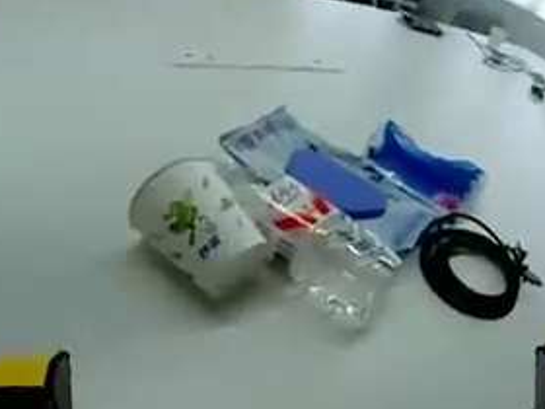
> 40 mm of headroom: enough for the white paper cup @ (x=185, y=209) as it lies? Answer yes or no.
No
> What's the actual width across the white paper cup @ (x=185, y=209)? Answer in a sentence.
The true width of the white paper cup @ (x=185, y=209) is 58 mm.
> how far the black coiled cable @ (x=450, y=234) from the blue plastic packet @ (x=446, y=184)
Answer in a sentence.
As the crow flies, the black coiled cable @ (x=450, y=234) to the blue plastic packet @ (x=446, y=184) is 80 mm.
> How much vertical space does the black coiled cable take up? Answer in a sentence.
In this pose, the height of the black coiled cable is 19 mm.
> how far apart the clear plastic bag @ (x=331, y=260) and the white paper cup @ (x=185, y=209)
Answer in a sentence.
The 3D distance between the clear plastic bag @ (x=331, y=260) and the white paper cup @ (x=185, y=209) comes to 104 mm.
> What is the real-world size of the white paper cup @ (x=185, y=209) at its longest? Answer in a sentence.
In the real world, the longest dimension of the white paper cup @ (x=185, y=209) is about 92 mm.
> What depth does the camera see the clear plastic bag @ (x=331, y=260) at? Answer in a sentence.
The camera is separated from the clear plastic bag @ (x=331, y=260) by 279 mm.
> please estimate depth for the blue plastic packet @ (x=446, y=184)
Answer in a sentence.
The camera's distance to the blue plastic packet @ (x=446, y=184) comes out to 443 mm.
